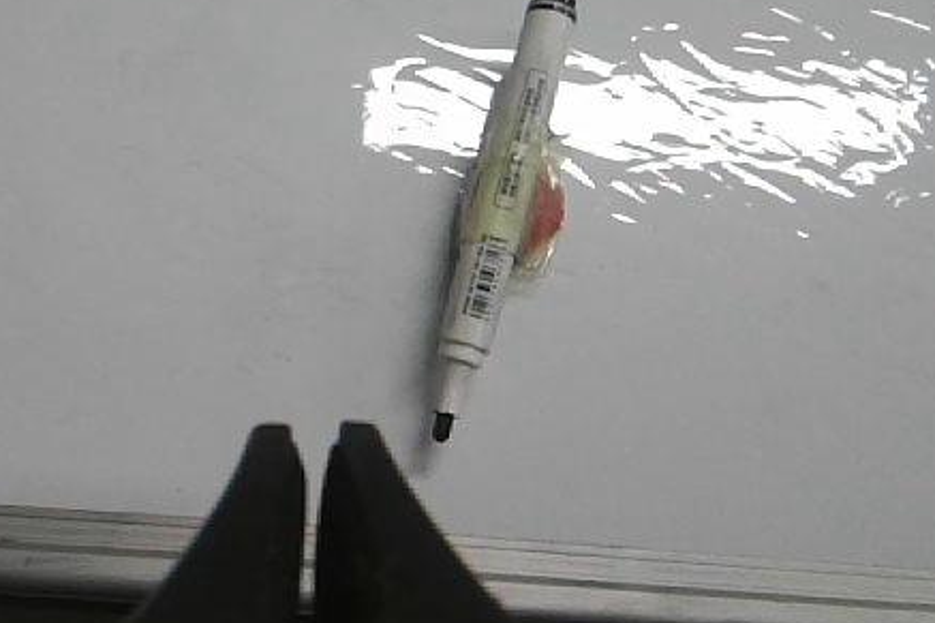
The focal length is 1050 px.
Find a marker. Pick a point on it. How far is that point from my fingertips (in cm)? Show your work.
Where the fingertips would meet: at (314, 499), depth ≈ 11.6 cm
Marker: at (514, 198), depth ≈ 29.6 cm
Forward = object depth − fingertip depth = 29.6 − 11.6 = 18.0 cm
Right of the fingertips ≈ 5.5 cm
Down from the fingertips ≈ -3.3 cm
Total distance = √(forward² + right² + down²) = √(18.0² + 5.5² + (-3.3)²) = 19.1 cm
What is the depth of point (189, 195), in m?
0.316
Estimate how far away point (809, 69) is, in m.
0.345
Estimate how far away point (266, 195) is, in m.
0.317
